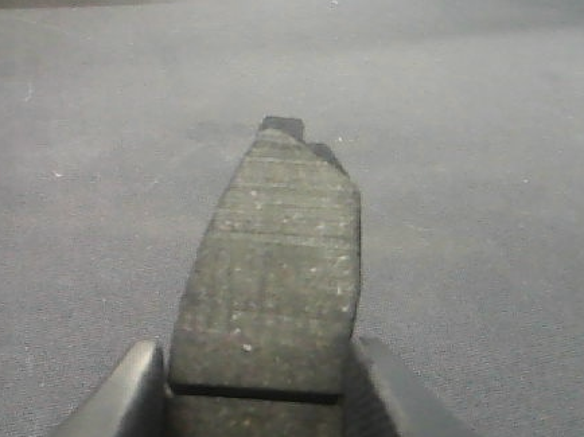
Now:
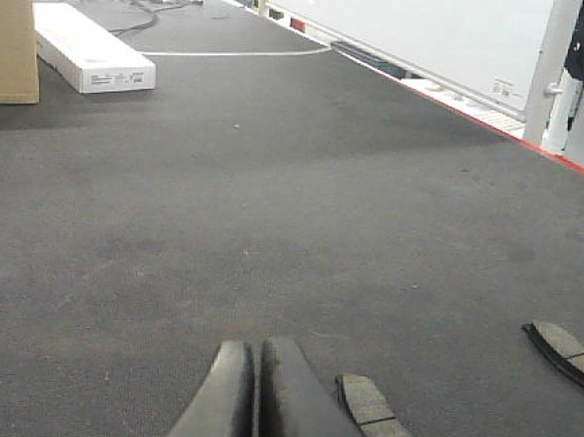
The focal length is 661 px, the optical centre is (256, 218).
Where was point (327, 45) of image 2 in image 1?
out of view
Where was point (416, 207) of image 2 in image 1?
[532, 95]
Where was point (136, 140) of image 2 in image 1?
[228, 18]
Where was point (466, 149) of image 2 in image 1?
out of view
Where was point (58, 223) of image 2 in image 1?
[148, 104]
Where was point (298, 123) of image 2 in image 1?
out of view
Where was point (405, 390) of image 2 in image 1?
[507, 290]
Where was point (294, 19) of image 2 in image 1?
out of view
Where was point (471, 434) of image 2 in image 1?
[578, 341]
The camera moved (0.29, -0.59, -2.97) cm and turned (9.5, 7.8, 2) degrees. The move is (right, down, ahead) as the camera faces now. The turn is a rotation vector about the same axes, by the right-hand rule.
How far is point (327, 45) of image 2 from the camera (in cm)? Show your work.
Same point in image 1: out of view, so can't triangulate
Depth by eye ≈ 174.3 cm
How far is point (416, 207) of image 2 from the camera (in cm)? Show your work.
Same point in image 1: (532, 95)
Lens distortion: small
With the camera's turn undone = (532, 95) rotated by (-9.5, -7.8, -2) degrees = (425, 202)
Shift in x = 425 − 416 = 9 px, too small to triangulate
Depth by eye ≈ 86.5 cm
